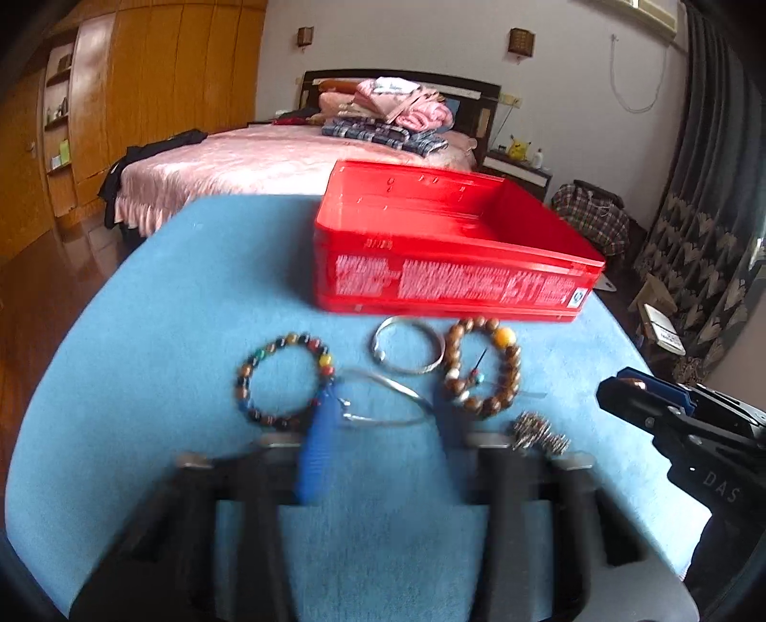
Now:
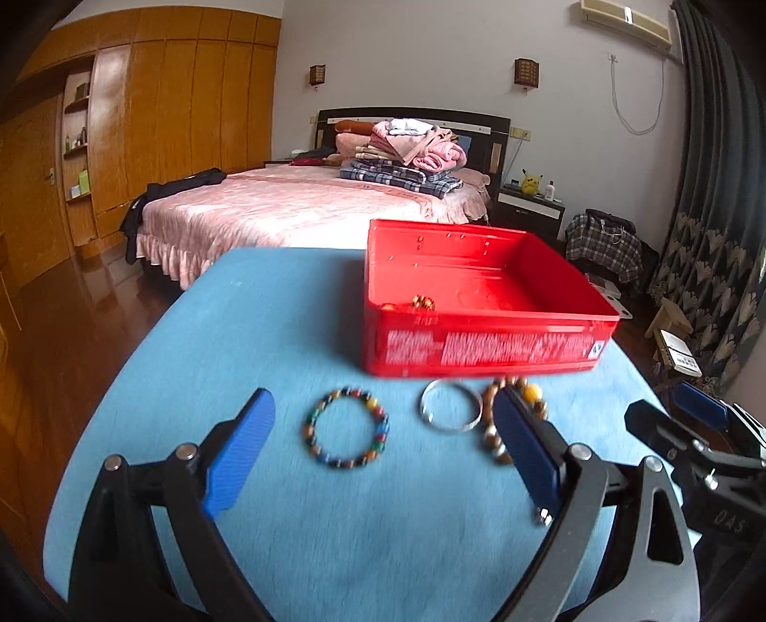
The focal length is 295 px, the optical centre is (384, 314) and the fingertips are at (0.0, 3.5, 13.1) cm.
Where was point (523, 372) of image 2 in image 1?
[493, 313]
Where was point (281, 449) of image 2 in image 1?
[212, 389]
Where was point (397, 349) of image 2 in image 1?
[348, 278]
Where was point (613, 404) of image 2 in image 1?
[597, 359]
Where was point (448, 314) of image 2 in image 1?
[404, 236]
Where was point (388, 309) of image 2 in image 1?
[336, 230]
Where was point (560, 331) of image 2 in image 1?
[537, 270]
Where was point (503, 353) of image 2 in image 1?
[470, 290]
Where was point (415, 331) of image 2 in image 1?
[368, 257]
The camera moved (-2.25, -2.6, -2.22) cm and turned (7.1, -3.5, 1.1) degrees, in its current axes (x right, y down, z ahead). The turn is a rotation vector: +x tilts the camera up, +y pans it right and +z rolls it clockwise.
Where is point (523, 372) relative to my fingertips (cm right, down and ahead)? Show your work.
Match in image 1: (493, 313)
Lens distortion: too large to triangulate
Estimated depth: about 24.2 cm
Right of the camera: about 12.5 cm
Down from the camera: about 5.2 cm
From the fingertips = (right, down, depth) - fingertips = (12.5, 5.2, 24.2) - (0.0, 3.5, 13.1) = (12.5, 1.7, 11.1) cm
If I closed now, would that point be between the fingertips? no
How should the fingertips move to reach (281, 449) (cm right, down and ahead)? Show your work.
Match in image 1: (212, 389)
Lens distortion: too large to triangulate
Estimated depth: about 17.4 cm
Right of the camera: about -6.9 cm
Down from the camera: about 9.0 cm
From the fingertips = (right, down, depth) - fingertips = (-6.9, 9.0, 17.4) - (0.0, 3.5, 13.1) = (-6.9, 5.5, 4.3) cm
If I closed now, would that point be between the fingertips? no
